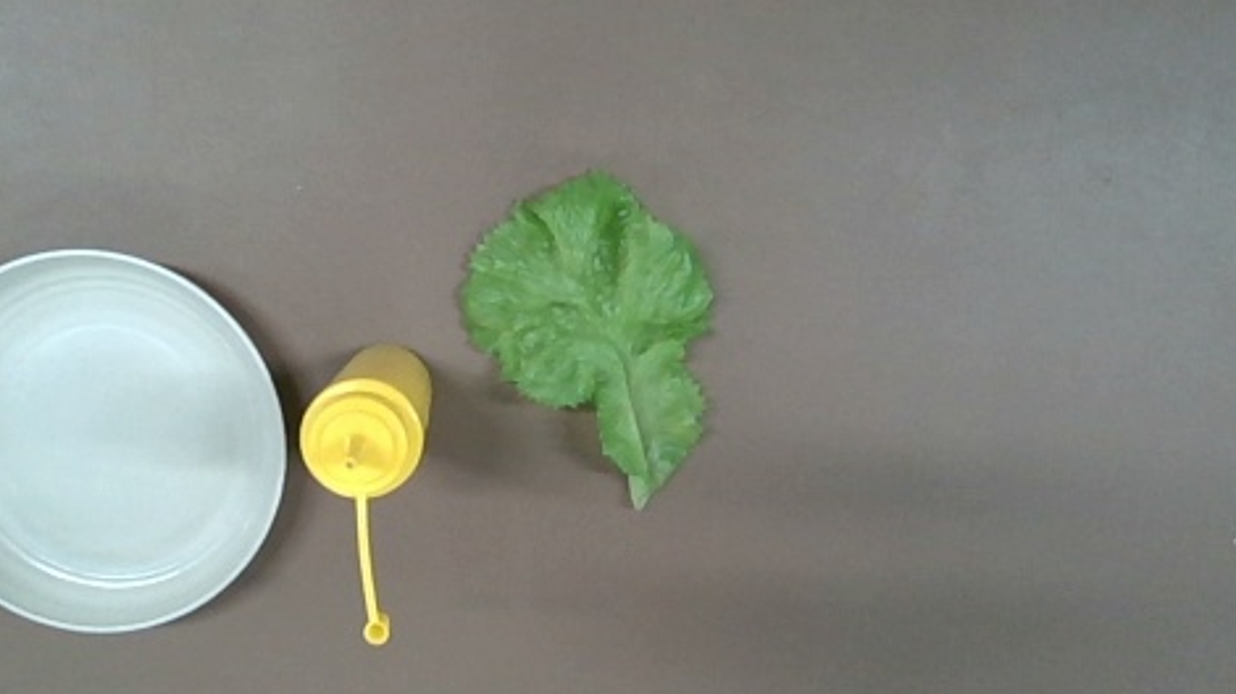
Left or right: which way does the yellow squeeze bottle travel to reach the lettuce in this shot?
Right
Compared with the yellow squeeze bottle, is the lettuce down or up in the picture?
Up
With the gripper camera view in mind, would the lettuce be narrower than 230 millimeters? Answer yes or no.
Yes
